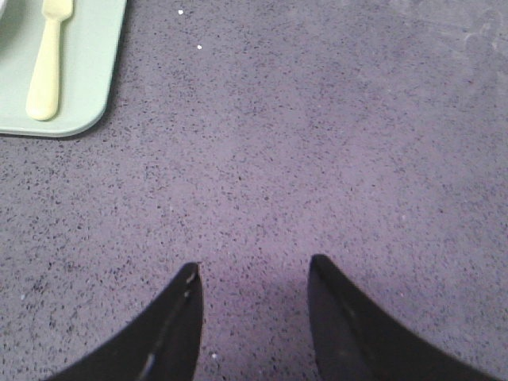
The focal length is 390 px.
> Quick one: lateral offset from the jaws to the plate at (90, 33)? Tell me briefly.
Approximately 149 mm to the left.
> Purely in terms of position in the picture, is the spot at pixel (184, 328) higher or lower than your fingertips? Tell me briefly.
The spot at pixel (184, 328) is lower in the picture.
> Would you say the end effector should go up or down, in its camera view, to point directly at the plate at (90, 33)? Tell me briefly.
Up, in the image.
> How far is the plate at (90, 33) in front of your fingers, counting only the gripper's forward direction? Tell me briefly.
About 279 mm along the axis.
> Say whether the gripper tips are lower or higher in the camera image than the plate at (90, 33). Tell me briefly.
In the camera image, the gripper tips appear lower than the plate at (90, 33).
